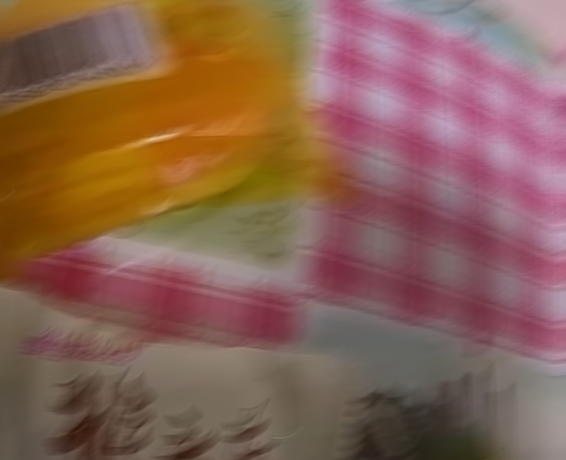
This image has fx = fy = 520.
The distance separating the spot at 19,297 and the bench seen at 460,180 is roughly 5.1 inches.
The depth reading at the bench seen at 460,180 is 6.1 inches.
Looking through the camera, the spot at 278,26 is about 6.1 inches away.
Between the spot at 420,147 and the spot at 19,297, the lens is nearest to the spot at 19,297.
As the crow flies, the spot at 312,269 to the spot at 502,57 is 5.1 inches.
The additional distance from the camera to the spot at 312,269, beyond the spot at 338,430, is 1.2 inches.
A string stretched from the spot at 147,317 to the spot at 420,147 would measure 3.8 inches.
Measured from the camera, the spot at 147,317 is 4.4 inches away.
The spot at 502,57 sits 7.3 inches from the camera.
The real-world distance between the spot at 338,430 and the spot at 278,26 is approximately 4.7 inches.
